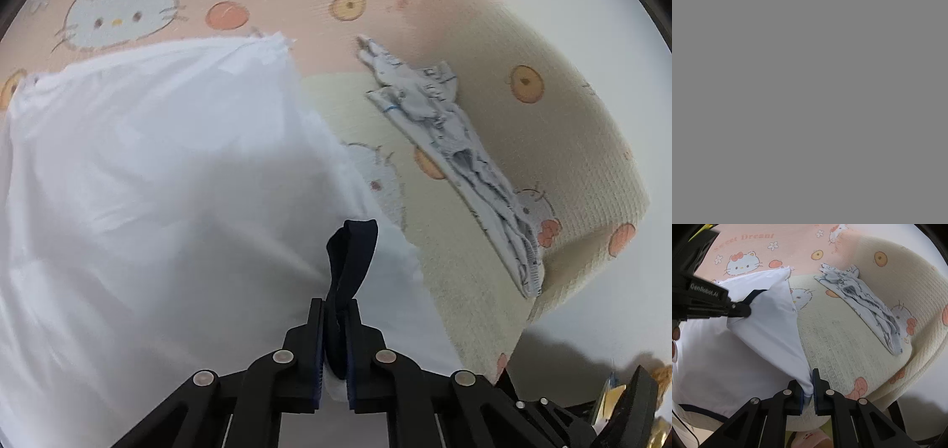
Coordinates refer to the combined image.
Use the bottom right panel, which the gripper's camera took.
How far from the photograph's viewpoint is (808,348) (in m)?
0.156

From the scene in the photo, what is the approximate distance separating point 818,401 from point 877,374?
124 millimetres

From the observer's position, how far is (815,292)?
0.832 ft

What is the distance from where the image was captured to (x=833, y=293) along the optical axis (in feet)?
0.860

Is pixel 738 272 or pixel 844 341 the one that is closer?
pixel 844 341

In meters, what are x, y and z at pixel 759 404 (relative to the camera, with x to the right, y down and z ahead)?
(-0.038, 0.045, 0.062)

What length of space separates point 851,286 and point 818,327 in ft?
0.618

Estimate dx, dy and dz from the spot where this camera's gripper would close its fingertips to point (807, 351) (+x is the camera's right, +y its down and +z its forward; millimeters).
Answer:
(-7, -24, 24)

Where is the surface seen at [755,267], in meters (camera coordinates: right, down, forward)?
(-0.255, -0.348, 0.351)

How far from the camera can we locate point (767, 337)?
143mm

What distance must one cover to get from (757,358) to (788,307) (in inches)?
4.37

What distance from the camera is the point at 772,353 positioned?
5.04 inches

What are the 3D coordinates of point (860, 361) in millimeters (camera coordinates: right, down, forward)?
(78, 30, 153)

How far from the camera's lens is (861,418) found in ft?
0.166

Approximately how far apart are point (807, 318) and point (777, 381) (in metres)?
0.119

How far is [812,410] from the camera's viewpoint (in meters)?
0.110

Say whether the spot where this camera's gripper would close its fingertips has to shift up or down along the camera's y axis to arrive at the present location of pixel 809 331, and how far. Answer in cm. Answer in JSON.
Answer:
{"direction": "up", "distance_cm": 5.4}

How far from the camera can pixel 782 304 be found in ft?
0.637

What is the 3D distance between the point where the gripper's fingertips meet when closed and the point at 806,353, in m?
0.030

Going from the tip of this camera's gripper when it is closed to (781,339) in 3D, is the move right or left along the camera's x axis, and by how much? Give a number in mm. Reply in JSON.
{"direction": "left", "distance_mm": 43}

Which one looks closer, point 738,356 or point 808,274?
point 738,356

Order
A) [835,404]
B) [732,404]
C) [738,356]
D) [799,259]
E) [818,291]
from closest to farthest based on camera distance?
1. [835,404]
2. [732,404]
3. [738,356]
4. [818,291]
5. [799,259]

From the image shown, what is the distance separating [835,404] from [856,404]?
0.018 m

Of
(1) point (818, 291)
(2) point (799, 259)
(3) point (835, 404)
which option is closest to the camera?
(3) point (835, 404)

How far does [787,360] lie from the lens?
123 mm

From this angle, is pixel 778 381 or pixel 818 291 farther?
pixel 818 291

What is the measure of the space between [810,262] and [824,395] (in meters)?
0.530
